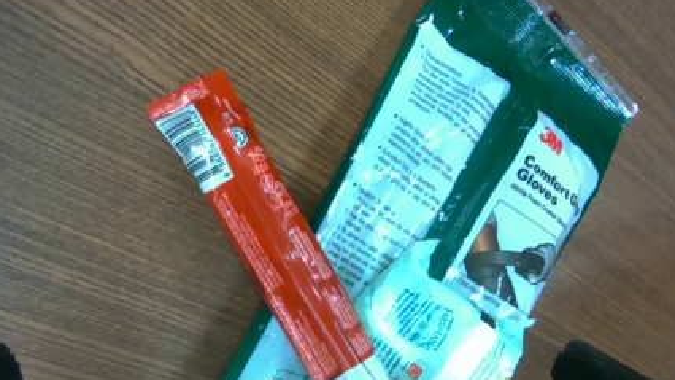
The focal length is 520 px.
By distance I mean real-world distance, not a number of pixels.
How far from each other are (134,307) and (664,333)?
1.040 feet

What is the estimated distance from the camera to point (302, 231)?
0.636 ft

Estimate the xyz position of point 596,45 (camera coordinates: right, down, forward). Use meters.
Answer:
(0.135, -0.076, 0.283)

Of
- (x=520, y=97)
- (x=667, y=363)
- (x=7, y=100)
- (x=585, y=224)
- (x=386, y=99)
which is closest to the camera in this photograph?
(x=7, y=100)

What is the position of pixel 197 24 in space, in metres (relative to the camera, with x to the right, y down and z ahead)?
(-0.053, -0.062, 0.190)

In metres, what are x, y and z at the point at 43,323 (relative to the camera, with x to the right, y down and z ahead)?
(-0.106, 0.048, 0.176)

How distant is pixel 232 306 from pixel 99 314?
5.1 cm

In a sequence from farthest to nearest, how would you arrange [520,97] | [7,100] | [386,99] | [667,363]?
[667,363] → [520,97] → [386,99] → [7,100]

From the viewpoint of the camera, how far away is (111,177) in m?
0.182

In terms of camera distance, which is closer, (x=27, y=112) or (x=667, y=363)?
(x=27, y=112)

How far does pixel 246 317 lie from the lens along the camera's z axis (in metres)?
0.211

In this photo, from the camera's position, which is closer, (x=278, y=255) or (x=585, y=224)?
(x=278, y=255)

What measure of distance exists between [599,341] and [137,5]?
0.299 meters

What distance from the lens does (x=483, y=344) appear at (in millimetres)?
213

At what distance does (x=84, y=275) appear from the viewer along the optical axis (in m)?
0.181

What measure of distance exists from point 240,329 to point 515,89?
16.4 cm

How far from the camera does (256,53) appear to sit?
0.201 metres

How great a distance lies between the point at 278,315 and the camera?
19.1 centimetres

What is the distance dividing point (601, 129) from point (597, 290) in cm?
9.3

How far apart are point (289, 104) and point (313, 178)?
3.3 cm

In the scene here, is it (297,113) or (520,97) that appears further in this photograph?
(520,97)

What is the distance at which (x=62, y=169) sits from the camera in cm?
17.4

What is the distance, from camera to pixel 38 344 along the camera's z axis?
6.95 inches
